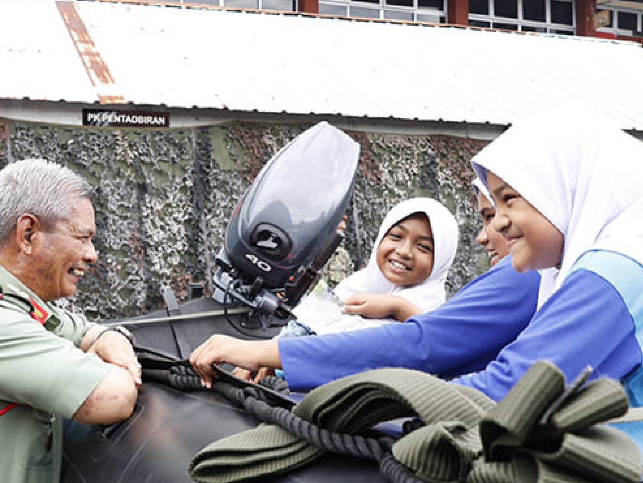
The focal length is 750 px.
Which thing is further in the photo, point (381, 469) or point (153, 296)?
point (153, 296)

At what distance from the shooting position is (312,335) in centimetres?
213

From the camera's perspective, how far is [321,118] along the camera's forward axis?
6.33 m

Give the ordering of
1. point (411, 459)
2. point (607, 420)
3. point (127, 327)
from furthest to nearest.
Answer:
point (127, 327) > point (411, 459) > point (607, 420)

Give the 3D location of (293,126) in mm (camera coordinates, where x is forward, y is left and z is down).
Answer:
(6402, 241, -972)

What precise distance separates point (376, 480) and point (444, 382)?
7.2 inches

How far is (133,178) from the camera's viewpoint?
579cm

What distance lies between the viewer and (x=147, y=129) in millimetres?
5857

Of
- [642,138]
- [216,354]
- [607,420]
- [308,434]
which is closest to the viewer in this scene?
[607,420]

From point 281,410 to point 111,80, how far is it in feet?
17.0

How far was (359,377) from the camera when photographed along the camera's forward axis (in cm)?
113

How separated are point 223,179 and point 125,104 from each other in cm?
95

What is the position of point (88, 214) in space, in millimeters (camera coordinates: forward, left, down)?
(1981, 618, -69)

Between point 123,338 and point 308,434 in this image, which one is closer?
point 308,434

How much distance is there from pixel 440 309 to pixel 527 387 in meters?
1.28

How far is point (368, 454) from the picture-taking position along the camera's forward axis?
3.67 feet

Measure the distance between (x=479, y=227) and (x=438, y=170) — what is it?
778 millimetres

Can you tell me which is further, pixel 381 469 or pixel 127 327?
pixel 127 327

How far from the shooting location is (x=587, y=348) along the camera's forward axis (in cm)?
124

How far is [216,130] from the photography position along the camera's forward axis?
6.10 meters

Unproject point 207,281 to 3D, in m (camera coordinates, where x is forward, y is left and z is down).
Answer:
(5.79, 0.89, 0.31)

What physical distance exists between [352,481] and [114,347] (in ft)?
3.95

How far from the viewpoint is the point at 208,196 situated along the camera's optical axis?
6.07 m
